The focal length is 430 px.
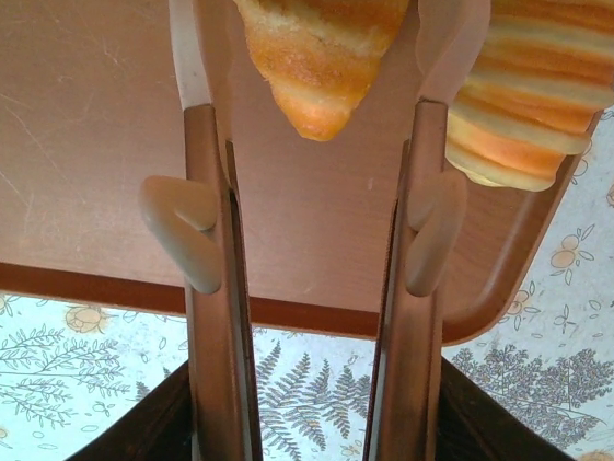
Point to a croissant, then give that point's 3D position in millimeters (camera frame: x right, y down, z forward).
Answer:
(319,53), at (4, -58, 140)

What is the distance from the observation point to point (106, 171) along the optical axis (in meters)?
0.186

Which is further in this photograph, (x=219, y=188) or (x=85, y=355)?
(x=85, y=355)

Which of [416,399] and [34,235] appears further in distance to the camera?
[34,235]

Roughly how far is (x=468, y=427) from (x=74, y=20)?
18.5cm

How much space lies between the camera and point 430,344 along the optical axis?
77 millimetres

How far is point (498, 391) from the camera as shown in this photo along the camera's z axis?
0.868 ft

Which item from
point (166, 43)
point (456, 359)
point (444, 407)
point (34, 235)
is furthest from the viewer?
point (456, 359)

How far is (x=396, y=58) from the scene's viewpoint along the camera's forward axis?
17.4cm

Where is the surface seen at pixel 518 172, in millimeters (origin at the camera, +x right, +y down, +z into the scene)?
(80, -22, 161)

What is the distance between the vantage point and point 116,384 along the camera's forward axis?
0.243m

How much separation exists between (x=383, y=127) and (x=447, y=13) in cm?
8.2

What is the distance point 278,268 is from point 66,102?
4.65 inches

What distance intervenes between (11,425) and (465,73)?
0.304 metres

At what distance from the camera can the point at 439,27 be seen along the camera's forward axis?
105mm

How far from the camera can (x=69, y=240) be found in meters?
0.199

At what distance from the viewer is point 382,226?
0.206 meters

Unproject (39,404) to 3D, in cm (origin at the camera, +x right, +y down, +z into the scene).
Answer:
(-15.6, 10.2, 24.5)
